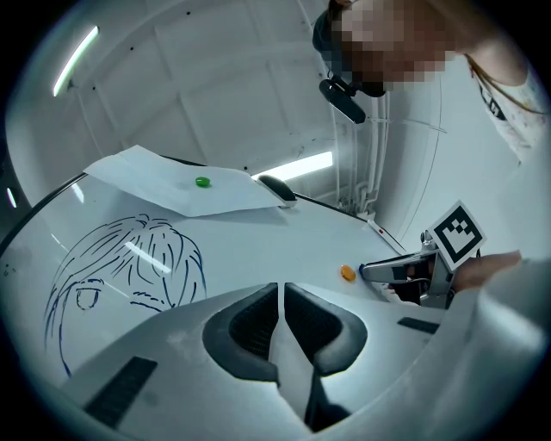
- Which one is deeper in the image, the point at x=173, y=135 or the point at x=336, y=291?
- the point at x=173, y=135
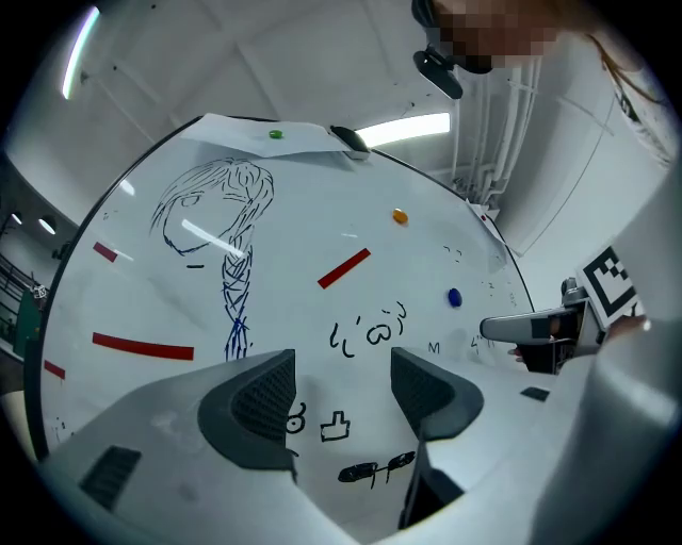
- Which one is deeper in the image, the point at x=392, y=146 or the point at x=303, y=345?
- the point at x=392, y=146
